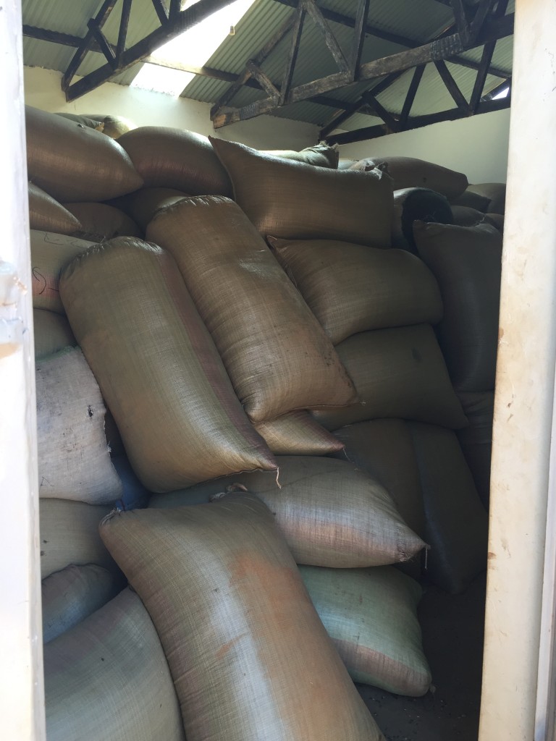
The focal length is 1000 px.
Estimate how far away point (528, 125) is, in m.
2.566
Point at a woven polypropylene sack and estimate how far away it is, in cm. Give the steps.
Position in the image: (322, 511)
Endpoints: (151, 498), (423, 543)
Span in the image = √((423 − 151)² + (543 − 498)²) = 276 px
Physical span ≈ 88.7 cm
Depth = focal length × physical span / span in the image = 1000 × 88.7 / 276 = 321.4 cm
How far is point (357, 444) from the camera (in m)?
3.632
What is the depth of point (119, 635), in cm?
283.7
